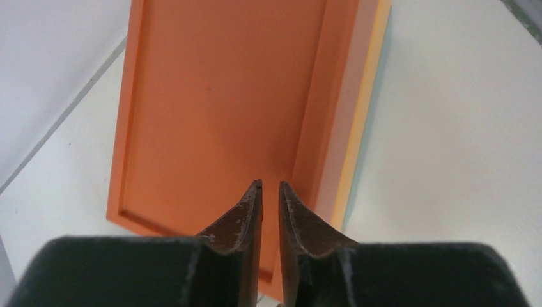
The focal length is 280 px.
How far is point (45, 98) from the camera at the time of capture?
558 mm

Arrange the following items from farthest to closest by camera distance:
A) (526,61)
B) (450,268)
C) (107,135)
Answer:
(107,135)
(526,61)
(450,268)

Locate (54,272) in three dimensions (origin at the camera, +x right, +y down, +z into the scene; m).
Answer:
(-0.025, 0.014, 0.031)

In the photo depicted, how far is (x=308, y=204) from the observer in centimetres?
14.6

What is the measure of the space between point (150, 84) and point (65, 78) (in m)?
0.490

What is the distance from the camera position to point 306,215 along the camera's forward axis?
0.095 m

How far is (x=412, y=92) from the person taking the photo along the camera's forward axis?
1.048ft

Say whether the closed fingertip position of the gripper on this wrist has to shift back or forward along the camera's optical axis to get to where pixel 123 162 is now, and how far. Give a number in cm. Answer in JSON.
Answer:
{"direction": "forward", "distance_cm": 5.4}

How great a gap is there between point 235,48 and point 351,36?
0.225 ft

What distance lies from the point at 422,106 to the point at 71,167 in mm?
679

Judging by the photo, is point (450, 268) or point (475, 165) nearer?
point (450, 268)

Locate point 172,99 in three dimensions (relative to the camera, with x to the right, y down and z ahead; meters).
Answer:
(-0.068, -0.037, 0.186)

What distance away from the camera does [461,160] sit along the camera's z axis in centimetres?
30.2

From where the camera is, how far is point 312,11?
145mm

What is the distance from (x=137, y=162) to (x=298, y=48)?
14.1cm

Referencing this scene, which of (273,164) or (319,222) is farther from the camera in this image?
(273,164)

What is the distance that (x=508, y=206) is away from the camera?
0.940ft

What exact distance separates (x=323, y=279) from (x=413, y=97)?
33.2cm

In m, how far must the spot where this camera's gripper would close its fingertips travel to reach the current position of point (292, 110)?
0.043

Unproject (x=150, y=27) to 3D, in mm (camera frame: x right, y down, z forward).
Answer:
(-85, -88, 189)

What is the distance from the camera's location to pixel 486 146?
11.50 inches

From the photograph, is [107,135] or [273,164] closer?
[273,164]

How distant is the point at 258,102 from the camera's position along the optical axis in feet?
0.533

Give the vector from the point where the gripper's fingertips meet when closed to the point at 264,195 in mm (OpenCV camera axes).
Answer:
(-4, 8, 13)

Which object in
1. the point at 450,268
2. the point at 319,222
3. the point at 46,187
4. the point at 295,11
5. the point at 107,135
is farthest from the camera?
the point at 46,187

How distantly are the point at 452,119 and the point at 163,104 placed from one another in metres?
0.298

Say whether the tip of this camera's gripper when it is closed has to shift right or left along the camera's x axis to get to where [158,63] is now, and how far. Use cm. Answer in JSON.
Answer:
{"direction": "left", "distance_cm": 7.8}
